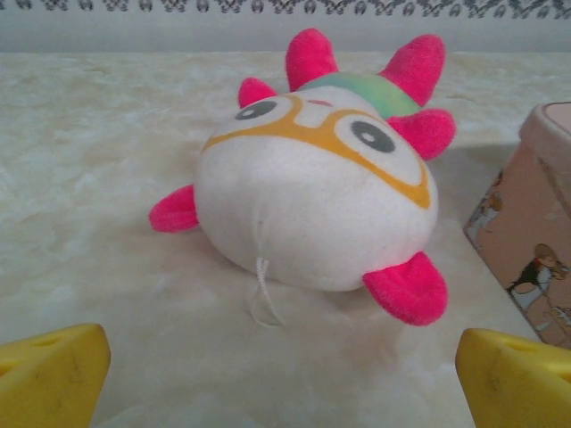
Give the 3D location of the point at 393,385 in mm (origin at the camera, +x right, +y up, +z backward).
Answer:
(52, -76, -158)

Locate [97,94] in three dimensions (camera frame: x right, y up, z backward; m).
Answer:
(-0.167, 0.112, -0.318)

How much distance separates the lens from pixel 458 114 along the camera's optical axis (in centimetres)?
33.0

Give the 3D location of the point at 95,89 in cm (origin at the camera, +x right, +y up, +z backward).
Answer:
(-17.2, 11.9, -32.5)

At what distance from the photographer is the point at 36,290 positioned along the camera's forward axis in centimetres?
18.0

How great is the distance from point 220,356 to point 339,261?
73 millimetres

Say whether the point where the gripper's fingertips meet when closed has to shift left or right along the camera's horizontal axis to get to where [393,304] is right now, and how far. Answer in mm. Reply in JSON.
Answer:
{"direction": "right", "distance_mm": 44}

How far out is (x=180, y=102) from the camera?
1.038ft

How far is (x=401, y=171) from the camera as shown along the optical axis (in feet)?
0.494

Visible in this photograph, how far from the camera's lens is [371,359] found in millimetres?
165

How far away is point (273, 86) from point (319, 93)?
18.0 centimetres

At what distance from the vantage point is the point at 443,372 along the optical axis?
163 millimetres

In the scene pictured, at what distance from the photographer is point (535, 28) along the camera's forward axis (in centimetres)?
44.9

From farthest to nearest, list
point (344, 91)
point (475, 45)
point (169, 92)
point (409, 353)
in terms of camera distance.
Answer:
1. point (475, 45)
2. point (169, 92)
3. point (344, 91)
4. point (409, 353)

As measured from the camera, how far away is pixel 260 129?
15.4cm

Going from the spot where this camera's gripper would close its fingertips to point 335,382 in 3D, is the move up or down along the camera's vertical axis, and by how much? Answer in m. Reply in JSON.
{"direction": "down", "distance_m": 0.040}

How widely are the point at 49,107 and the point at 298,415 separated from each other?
313 mm

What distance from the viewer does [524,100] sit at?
35.8 cm

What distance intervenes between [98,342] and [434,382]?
143mm

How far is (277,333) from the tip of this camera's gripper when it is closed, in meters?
0.081

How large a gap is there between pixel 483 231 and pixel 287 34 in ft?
1.056

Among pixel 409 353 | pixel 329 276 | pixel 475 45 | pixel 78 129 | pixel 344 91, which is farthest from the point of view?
pixel 475 45

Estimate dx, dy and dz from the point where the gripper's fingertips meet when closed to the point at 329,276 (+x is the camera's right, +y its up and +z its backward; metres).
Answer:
(0.020, 0.009, -0.053)

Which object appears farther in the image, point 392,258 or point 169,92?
point 169,92

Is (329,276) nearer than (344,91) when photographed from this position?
Yes

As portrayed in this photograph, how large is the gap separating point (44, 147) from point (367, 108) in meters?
0.236

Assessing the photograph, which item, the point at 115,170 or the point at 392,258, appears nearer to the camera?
the point at 392,258
